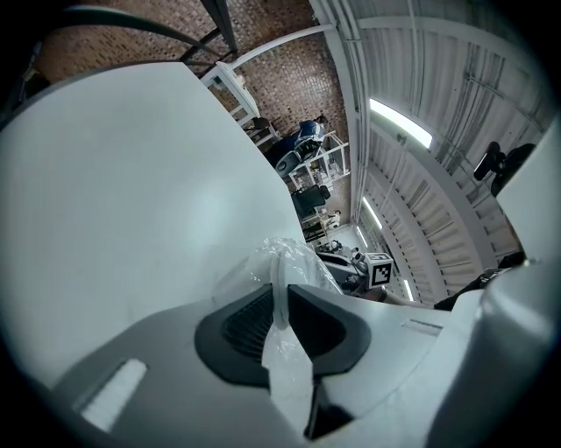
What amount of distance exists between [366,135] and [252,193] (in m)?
3.434

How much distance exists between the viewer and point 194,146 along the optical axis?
14.3 cm

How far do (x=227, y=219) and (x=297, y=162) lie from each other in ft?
7.128

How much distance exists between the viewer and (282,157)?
6.266 ft

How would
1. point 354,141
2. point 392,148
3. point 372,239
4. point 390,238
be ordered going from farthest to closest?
point 372,239 → point 390,238 → point 354,141 → point 392,148

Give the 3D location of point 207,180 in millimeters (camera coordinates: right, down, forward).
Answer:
(-90, -50, 149)

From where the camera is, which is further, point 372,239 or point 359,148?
point 372,239

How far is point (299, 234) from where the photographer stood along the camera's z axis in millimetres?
479

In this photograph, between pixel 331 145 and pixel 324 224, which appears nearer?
pixel 331 145

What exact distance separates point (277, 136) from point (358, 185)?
3.594 metres

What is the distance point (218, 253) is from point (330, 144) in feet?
11.875

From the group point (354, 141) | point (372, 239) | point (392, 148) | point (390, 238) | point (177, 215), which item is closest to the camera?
point (177, 215)

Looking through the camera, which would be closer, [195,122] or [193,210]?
[193,210]

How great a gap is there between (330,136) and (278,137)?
141.4cm

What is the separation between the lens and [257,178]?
1.005 feet

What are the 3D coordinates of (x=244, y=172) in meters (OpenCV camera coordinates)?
(-0.073, -0.098, 0.255)

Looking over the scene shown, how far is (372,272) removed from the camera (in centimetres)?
26.2

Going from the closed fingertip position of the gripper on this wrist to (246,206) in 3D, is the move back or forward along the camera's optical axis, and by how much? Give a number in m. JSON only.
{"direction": "forward", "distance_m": 0.107}

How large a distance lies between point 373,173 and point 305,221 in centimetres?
294.6

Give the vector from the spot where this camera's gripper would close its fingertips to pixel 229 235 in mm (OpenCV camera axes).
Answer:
(-68, -36, 40)

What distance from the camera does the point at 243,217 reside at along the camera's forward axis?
0.194 meters

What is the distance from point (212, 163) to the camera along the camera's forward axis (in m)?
0.170

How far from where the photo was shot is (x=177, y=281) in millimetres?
76

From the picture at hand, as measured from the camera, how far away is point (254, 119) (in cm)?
142.9

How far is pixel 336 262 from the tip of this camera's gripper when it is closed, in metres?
0.280

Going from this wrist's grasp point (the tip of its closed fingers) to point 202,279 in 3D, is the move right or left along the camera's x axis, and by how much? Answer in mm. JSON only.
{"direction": "left", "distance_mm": 73}

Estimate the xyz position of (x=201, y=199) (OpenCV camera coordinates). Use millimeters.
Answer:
(-86, -24, 130)
